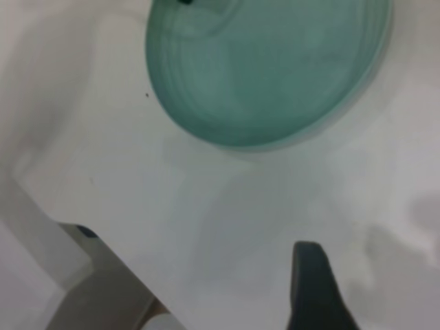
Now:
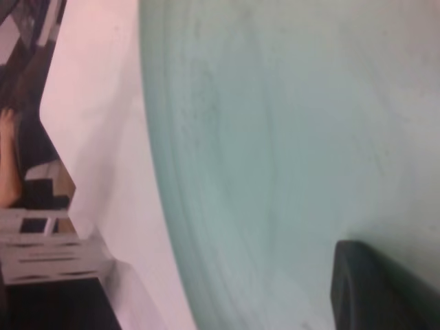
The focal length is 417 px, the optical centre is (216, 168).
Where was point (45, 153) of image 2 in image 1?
out of view
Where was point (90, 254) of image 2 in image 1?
out of view
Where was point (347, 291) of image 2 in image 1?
on the gripper
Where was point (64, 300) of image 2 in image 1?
out of view
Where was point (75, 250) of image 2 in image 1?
out of view
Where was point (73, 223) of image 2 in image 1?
out of view
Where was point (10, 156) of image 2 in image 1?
out of view
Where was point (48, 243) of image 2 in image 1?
out of view
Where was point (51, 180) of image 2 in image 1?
out of view
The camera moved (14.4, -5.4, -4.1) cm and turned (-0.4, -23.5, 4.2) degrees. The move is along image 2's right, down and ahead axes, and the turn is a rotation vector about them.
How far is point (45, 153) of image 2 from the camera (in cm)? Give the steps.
In image 1: out of view, so can't triangulate
Estimated depth: about 190.3 cm
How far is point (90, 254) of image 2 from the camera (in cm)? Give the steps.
In image 1: out of view, so can't triangulate
Estimated depth: about 127.2 cm
